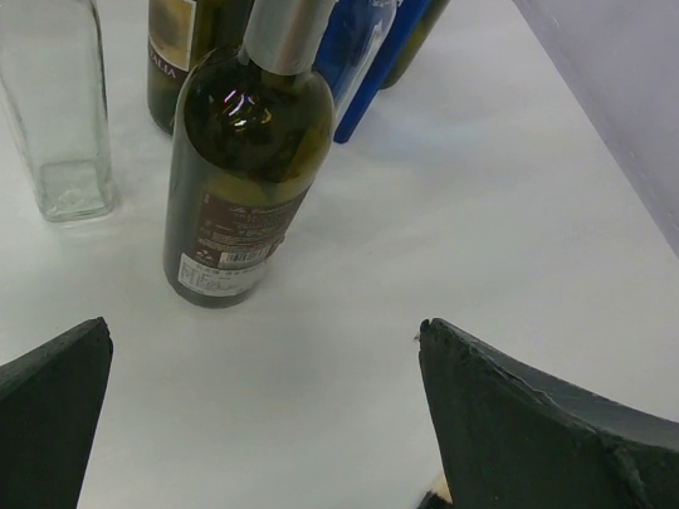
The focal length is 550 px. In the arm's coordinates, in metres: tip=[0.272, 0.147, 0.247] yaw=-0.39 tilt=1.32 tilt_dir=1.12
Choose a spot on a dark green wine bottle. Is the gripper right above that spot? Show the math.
Dark green wine bottle: pixel (242, 179)
Where the gripper would land: (180, 437)
Gap right in the picture: about 0.003 m
Gap up in the picture: about 0.089 m
Picture right, in the arm's axes = (cos(yaw), sin(yaw)) = (cos(-0.39), sin(-0.39)) = (0.925, -0.380)
Picture up, in the arm's axes = (-sin(yaw), cos(yaw)) = (0.380, 0.925)
Move = gap right * picture right + gap up * picture up = 0.003 * (0.925, -0.380) + 0.089 * (0.380, 0.925) = (0.037, 0.081) m
New position = tip + move = (0.272, 0.147) + (0.037, 0.081) = (0.309, 0.228) m
Distance to move = sqrt(0.037^2 + 0.081^2) = 0.089 m
Lined up (within 0.02 m)? 0.089 >= 0.02, so no
